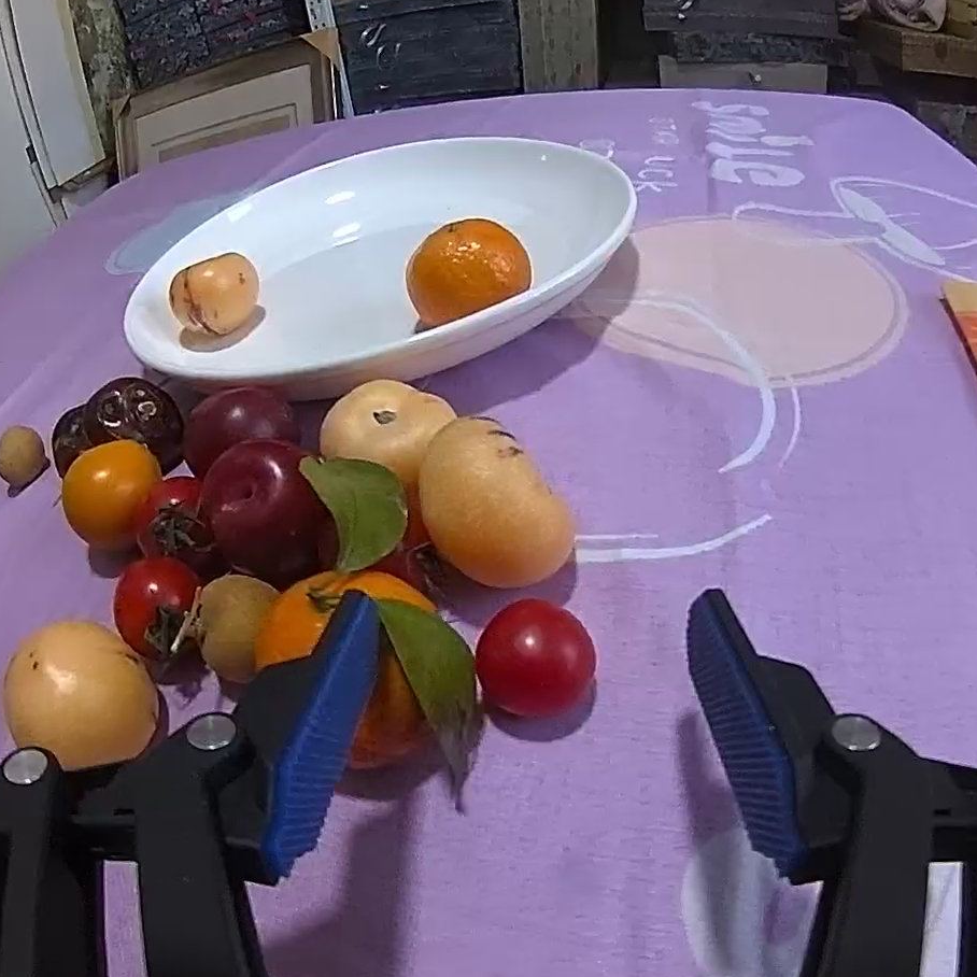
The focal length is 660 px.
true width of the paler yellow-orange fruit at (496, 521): 4.4 cm
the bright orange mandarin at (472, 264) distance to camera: 23.4 cm
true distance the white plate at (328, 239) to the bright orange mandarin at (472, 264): 17.3 cm
